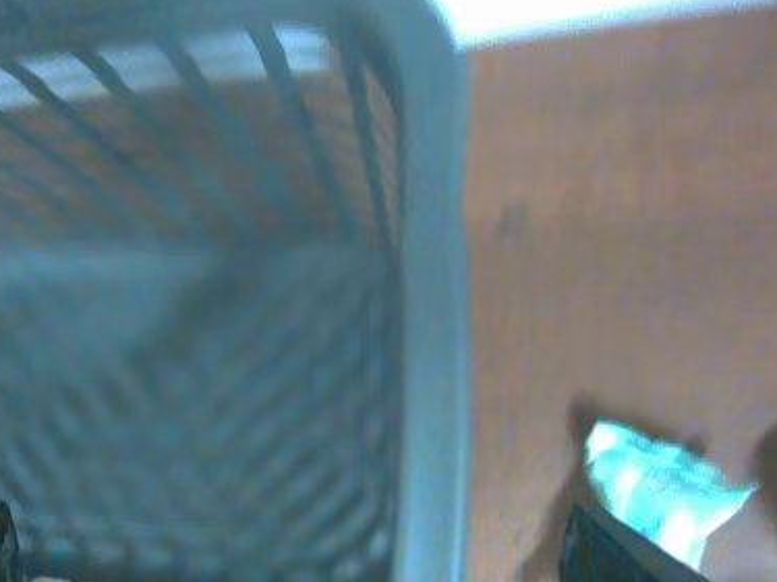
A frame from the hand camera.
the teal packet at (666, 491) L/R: right
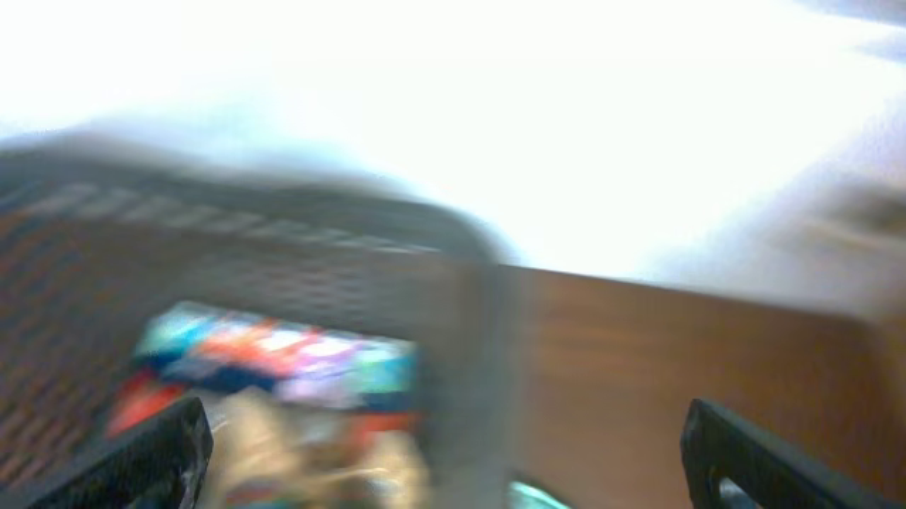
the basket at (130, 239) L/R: left
